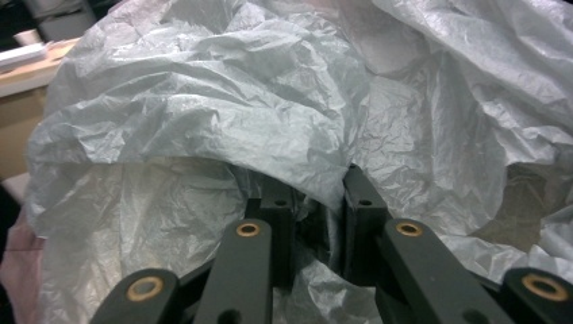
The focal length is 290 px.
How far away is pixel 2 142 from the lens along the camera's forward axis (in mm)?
1269

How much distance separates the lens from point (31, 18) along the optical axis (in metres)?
1.280

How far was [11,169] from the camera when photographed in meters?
1.331

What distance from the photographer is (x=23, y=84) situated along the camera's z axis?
1.197 meters

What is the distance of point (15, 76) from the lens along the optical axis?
1.172 m

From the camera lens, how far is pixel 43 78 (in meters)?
1.222
